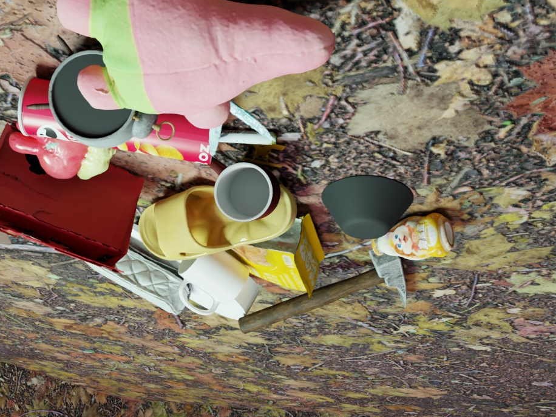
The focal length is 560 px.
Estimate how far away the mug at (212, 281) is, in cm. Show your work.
Edges: (178, 289), (257, 289)
Real size across the line of sight ≈ 12.7 cm
Size in pixels = 257 - 178 = 79 px
Distance from the camera = focal length × real size / size in pixels = 560 × 12.7 / 79 = 90.0 cm
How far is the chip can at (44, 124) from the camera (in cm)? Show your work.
Edges: (18, 104), (209, 135)
Real size across the line of sight ≈ 22.5 cm
Size in pixels = √((209 - 18)² + (135 - 104)²) = 193 px
Distance from the camera = focal length × real size / size in pixels = 560 × 22.5 / 193 = 65.3 cm
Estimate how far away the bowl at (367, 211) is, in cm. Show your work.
Edges: (321, 197), (413, 197)
Real size across the line of sight ≈ 12.8 cm
Size in pixels = 413 - 321 = 92 px
Distance from the camera = focal length × real size / size in pixels = 560 × 12.8 / 92 = 77.9 cm
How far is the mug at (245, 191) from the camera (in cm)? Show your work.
Edges: (214, 191), (280, 191)
Real size across the line of sight ≈ 8.5 cm
Size in pixels = 280 - 214 = 66 px
Distance from the camera = focal length × real size / size in pixels = 560 × 8.5 / 66 = 72.1 cm
